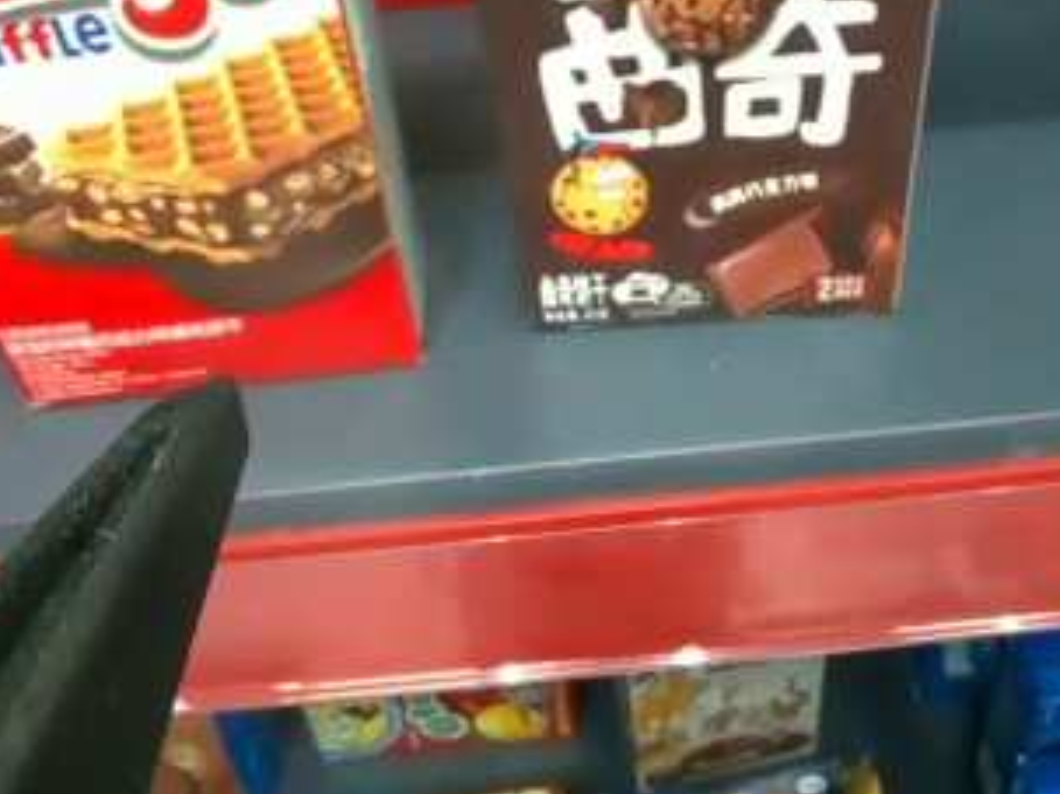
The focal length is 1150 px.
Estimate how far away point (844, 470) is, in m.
0.25
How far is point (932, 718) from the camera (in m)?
0.66
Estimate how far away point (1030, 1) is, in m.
0.38
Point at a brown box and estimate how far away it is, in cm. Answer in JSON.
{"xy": [701, 71], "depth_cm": 23.2}
